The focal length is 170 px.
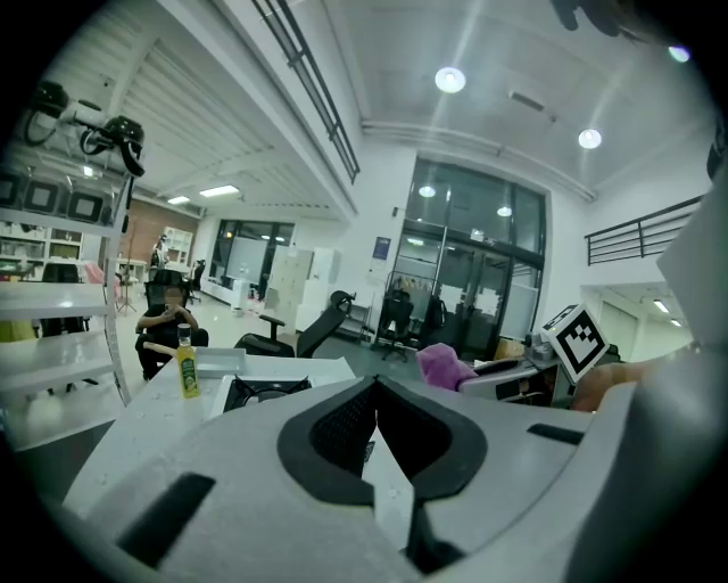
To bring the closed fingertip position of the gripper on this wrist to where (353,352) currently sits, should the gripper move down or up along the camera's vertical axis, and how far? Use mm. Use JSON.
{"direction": "down", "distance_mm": 945}

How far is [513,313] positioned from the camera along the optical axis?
322.3cm

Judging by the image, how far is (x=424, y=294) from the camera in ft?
11.248

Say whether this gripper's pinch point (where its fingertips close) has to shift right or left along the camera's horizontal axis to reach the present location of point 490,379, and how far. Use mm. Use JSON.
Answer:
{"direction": "right", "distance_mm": 136}

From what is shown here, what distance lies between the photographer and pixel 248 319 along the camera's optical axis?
3.371 meters

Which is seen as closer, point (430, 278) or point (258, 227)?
point (430, 278)

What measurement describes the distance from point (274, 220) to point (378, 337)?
3.860 metres

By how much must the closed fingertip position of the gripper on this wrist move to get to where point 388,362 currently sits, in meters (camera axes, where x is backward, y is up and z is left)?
(-2.566, -1.084, -0.268)

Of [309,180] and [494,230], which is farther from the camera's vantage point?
[494,230]

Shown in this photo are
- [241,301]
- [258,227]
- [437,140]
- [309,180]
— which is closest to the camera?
[309,180]

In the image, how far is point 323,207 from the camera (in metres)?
3.504

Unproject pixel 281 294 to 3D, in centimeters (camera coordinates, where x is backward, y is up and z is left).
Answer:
(-323.0, -3.5, 180.4)

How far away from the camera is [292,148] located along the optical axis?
4.514 feet

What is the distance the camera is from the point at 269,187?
2786 mm

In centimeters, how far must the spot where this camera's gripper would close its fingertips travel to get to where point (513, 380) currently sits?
16.8

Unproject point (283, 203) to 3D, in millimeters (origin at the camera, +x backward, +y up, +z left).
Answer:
(-3589, 2136, 2090)

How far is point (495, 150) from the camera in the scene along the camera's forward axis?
8.862ft

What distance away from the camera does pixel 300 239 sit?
362.2 cm

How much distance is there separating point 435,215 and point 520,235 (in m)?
2.152

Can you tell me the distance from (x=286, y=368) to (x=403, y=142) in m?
4.818

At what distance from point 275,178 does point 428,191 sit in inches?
123.60

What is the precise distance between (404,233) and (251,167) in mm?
2957

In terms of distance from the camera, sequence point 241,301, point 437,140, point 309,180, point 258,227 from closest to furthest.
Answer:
point 309,180, point 437,140, point 241,301, point 258,227

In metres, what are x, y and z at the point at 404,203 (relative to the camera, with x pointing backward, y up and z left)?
(-3.356, 1.881, -0.691)

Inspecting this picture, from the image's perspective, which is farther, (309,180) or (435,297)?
(435,297)

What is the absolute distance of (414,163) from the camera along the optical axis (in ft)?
10.943

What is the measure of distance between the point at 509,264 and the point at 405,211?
2601 millimetres
